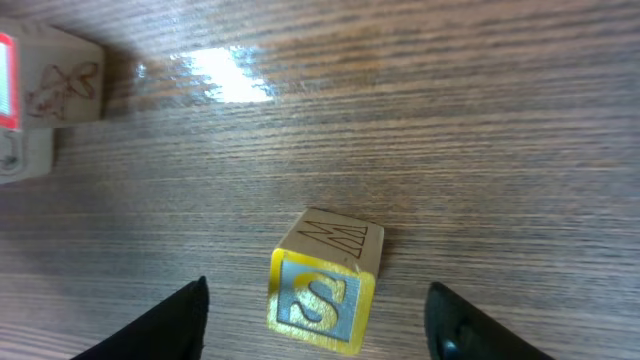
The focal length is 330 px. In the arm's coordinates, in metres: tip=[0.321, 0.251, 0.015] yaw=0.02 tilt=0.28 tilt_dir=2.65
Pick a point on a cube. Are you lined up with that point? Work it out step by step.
Cube: at (325, 258)
Going straight down, the gripper lands at: (316, 298)
Offset right in the image: about 0.003 m
Offset up in the image: about 0.015 m
Image right, in the arm's axes = (cos(yaw), sin(yaw)) = (cos(0.02), sin(0.02)) = (1.000, 0.020)
Image up, in the arm's axes = (-sin(yaw), cos(yaw)) = (-0.020, 1.000)
Move = offset right * image right + offset up * image up = 0.003 * (1.000, 0.020) + 0.015 * (-0.020, 1.000) = (0.003, 0.015) m
New position = tip + move = (0.321, 0.251) + (0.003, 0.015) = (0.324, 0.266) m
Distance to move = sqrt(0.003^2 + 0.015^2) = 0.015 m
Lined up (within 0.02 m)? 0.015 < 0.02, so yes
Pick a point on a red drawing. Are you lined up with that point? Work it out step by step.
Red drawing: at (63, 86)
Going straight down, the gripper lands at: (316, 298)
Offset right in the image: about -0.093 m
Offset up in the image: about 0.059 m
Image right, in the arm's axes = (cos(yaw), sin(yaw)) = (cos(0.02), sin(0.02)) = (1.000, 0.020)
Image up, in the arm's axes = (-sin(yaw), cos(yaw)) = (-0.020, 1.000)
Move = offset right * image right + offset up * image up = -0.093 * (1.000, 0.020) + 0.059 * (-0.020, 1.000) = (-0.094, 0.057) m
New position = tip + move = (0.321, 0.251) + (-0.094, 0.057) = (0.227, 0.308) m
Distance to move = sqrt((-0.094)^2 + 0.057^2) = 0.110 m
Lined up (within 0.02 m)? 0.110 >= 0.02, so no
